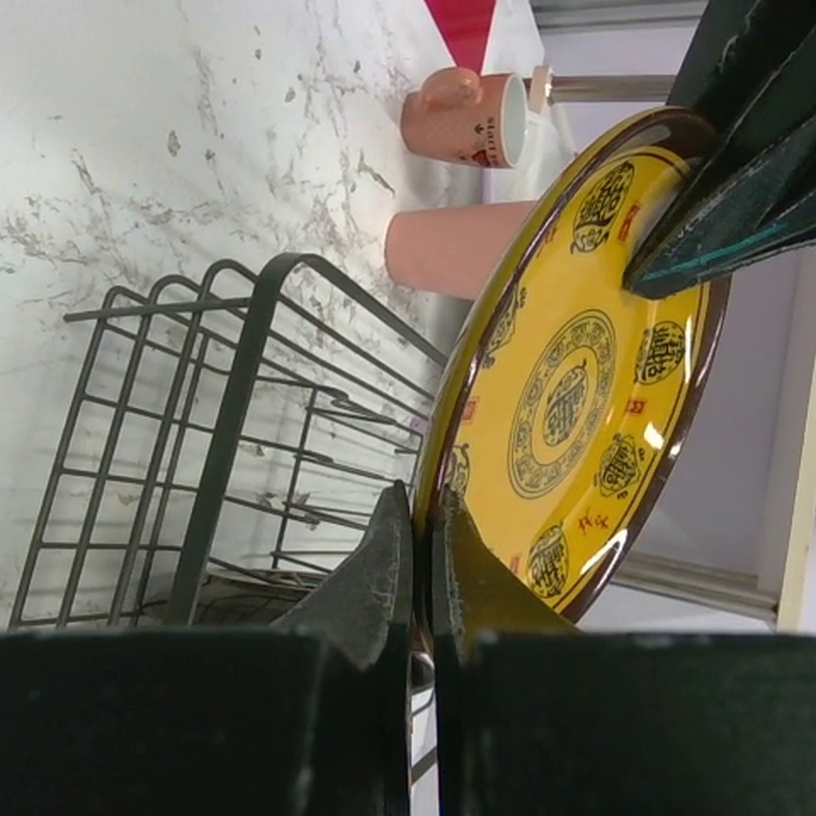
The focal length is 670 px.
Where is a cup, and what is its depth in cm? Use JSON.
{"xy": [464, 118], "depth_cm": 49.2}
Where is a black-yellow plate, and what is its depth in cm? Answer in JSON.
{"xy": [570, 390], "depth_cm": 19.0}
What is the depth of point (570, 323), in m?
0.17
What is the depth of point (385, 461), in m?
0.59
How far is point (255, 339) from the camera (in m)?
0.21
